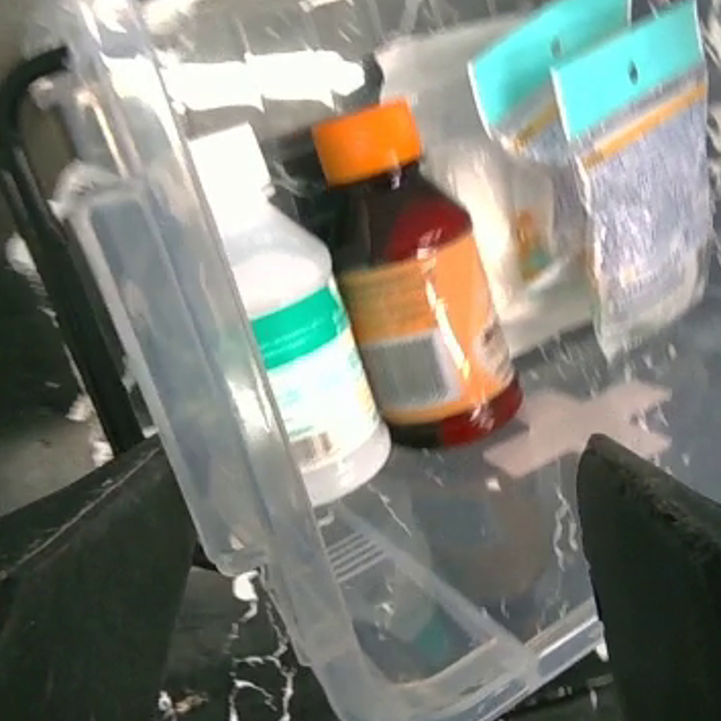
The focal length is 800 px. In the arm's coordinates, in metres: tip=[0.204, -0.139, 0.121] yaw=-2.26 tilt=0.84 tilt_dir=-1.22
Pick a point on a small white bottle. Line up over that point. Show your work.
Small white bottle: at (282, 269)
Where the gripper would land: (275, 382)
Gap right in the image: about 0.003 m
Gap up in the image: about 0.027 m
Image right, in the arm's axes = (cos(yaw), sin(yaw)) = (cos(-2.26), sin(-2.26)) = (-0.636, -0.772)
Image up, in the arm's axes = (-sin(yaw), cos(yaw)) = (0.772, -0.636)
Move = gap right * image right + gap up * image up = 0.003 * (-0.636, -0.772) + 0.027 * (0.772, -0.636) = (0.019, -0.019) m
New position = tip + move = (0.204, -0.139) + (0.019, -0.019) = (0.223, -0.158) m
Length of the move = sqrt(0.019^2 + (-0.019)^2) = 0.027 m
Already lined up (within 0.02 m)? 0.027 >= 0.02, so no
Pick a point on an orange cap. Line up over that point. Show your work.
Orange cap: at (363, 143)
Where the gripper would land: (275, 382)
Gap right in the image: about 0.031 m
Gap up in the image: about 0.059 m
Image right, in the arm's axes = (cos(yaw), sin(yaw)) = (cos(-2.26), sin(-2.26)) = (-0.636, -0.772)
Image up, in the arm's axes = (-sin(yaw), cos(yaw)) = (0.772, -0.636)
Move = gap right * image right + gap up * image up = 0.031 * (-0.636, -0.772) + 0.059 * (0.772, -0.636) = (0.026, -0.061) m
New position = tip + move = (0.204, -0.139) + (0.026, -0.061) = (0.230, -0.200) m
Length of the move = sqrt(0.026^2 + (-0.061)^2) = 0.066 m
Already lined up (within 0.02 m)? 0.066 >= 0.02, so no
